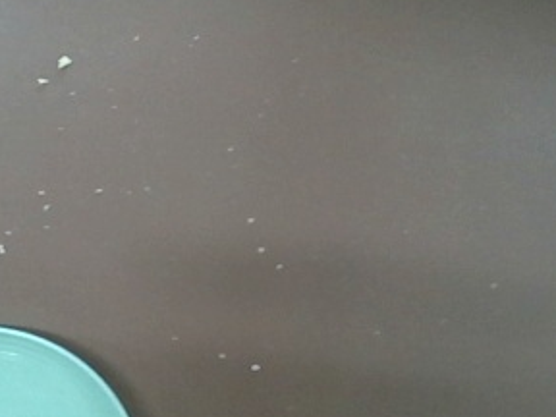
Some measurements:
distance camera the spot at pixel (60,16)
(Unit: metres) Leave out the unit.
0.446

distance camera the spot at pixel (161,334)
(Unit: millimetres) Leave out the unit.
477

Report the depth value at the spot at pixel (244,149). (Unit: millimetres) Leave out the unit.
473

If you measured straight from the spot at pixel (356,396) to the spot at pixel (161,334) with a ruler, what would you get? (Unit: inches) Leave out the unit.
5.3

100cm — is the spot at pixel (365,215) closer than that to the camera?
Yes.

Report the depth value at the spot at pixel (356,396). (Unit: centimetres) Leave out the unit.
50.2

